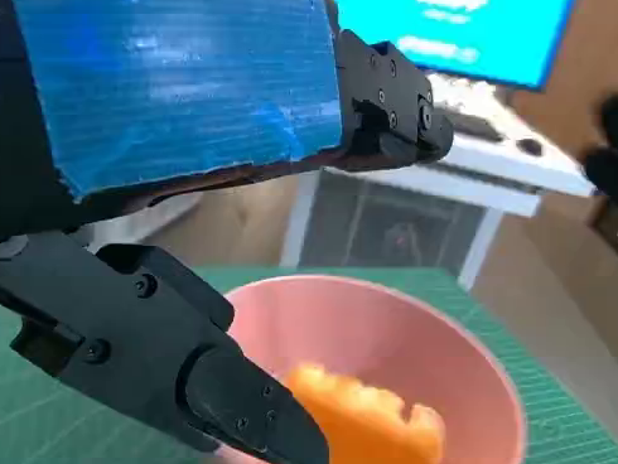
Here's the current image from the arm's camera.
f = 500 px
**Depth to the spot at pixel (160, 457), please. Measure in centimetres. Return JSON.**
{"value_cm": 31.0}

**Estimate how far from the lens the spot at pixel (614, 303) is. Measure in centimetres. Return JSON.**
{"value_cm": 237.4}

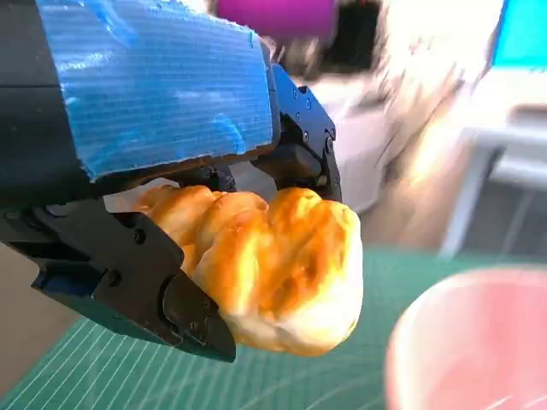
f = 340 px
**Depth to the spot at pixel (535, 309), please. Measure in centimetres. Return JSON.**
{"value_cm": 20.2}

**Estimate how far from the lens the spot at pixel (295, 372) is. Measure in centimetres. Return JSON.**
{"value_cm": 23.3}

